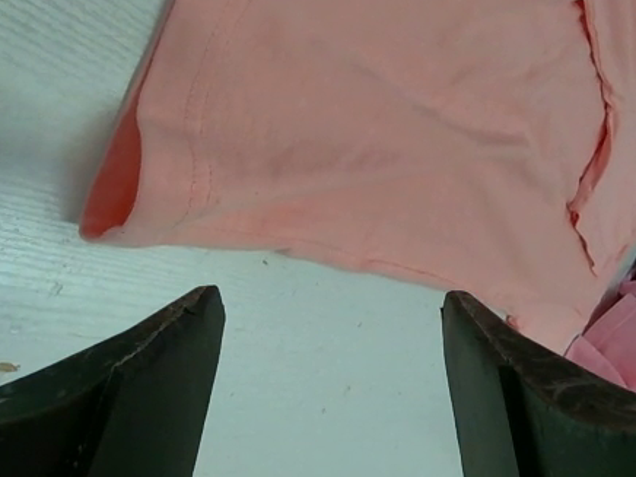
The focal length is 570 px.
How far are the spot at pixel (202, 197) and the spot at pixel (323, 257) from each other, in millimetres? Tell me briefly.
~101 mm
what is distance of the spot at pixel (337, 88) to the camera
Give it in millimetres. Tell me briefly.
246 mm.
Find the real distance, not the image one, between the spot at pixel (337, 88) and the spot at pixel (368, 161). Give it in millimetres. Answer in a sentence.
It's about 44 mm.
What's the distance from my viewpoint to the spot at pixel (470, 13), in millimetres? Tell me briefly.
Roughly 289 mm from the viewpoint.
Find the distance between the spot at pixel (323, 257) and the camera. Give it in millimetres. Answer in a sentence.
That's 280 mm.
